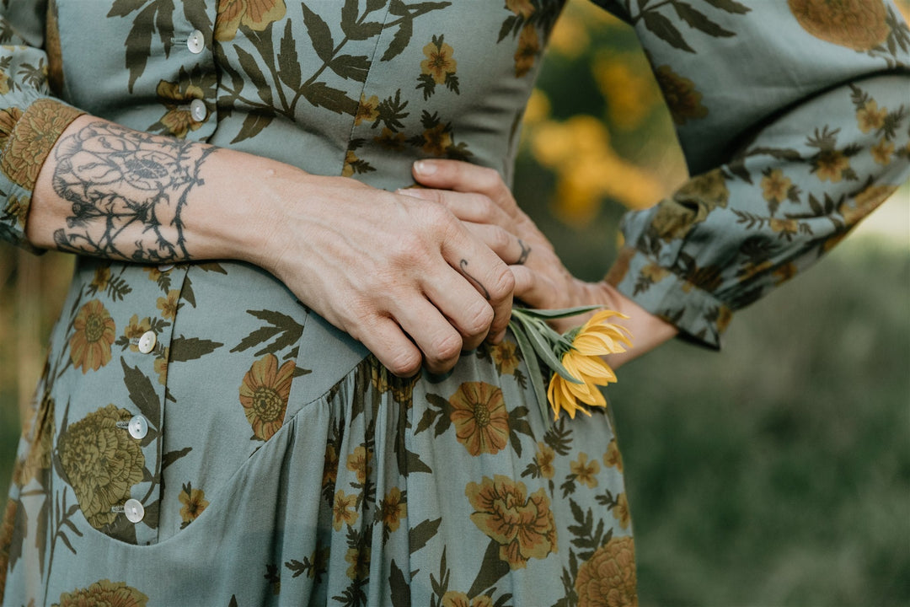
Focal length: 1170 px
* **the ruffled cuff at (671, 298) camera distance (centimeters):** 65.3
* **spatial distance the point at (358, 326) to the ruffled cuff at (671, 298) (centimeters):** 21.0
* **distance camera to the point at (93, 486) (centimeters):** 53.4
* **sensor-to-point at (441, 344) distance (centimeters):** 52.3
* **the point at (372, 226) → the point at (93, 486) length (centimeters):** 17.5
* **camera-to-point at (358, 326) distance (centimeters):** 52.4
